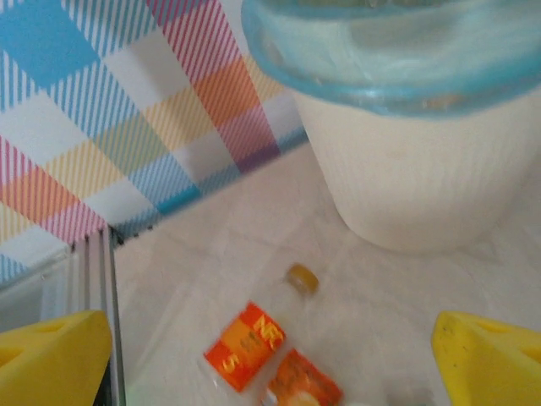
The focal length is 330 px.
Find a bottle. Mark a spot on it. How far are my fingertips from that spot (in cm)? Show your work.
Where the fingertips would meet: at (271, 329), depth ≈ 9.3 cm
Bottle: at (252, 338), depth ≈ 34.2 cm
Ahead = object depth - fingertip depth = 34.2 - 9.3 = 24.9 cm
Right of the fingertips ≈ -1.6 cm
Down from the fingertips ≈ 10.4 cm
Total distance = sqrt(ahead^2 + right^2 + down^2) = sqrt(24.9^2 + (-1.6)^2 + 10.4^2) = 27.0 cm
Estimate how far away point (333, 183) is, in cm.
37.7
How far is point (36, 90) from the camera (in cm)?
43.1
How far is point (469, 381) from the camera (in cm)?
7.8
